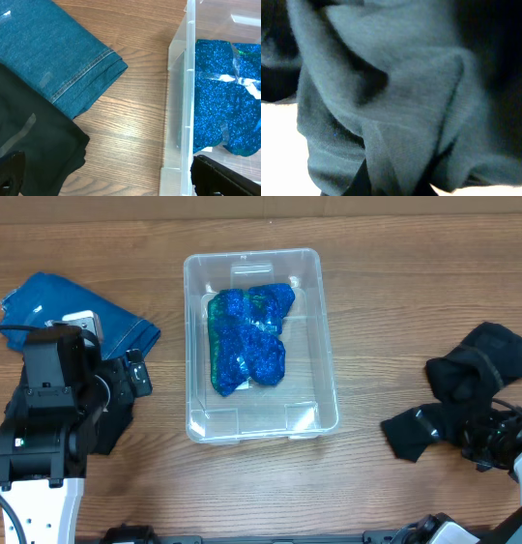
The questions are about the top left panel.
Left of the end effector or right of it, where's the folded black cloth at (6, 125)?
Left

Left of the end effector or right of it, where's the blue cloth at (232, 98)?
Right

How much further along its pointing direction must the tool tip go to reach the level of the folded black cloth at (6, 125)?
17.8 cm

How far back from the lens is the blue cloth at (232, 98)?
32.2 cm

